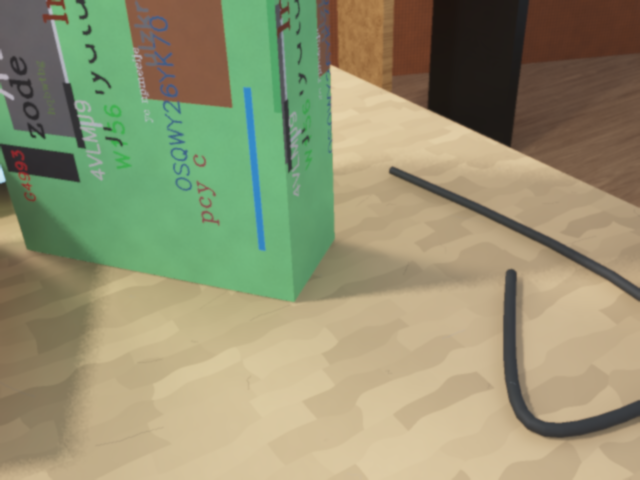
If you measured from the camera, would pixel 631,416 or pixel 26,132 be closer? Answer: pixel 631,416
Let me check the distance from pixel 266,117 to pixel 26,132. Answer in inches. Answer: 5.2 inches
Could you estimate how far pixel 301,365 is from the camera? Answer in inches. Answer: 11.4 inches
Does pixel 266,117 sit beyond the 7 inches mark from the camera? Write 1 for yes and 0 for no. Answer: 1
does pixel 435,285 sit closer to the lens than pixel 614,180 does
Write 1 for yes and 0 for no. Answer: 1
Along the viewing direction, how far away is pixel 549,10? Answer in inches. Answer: 124.8 inches
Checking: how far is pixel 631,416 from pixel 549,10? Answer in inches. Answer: 128.8 inches
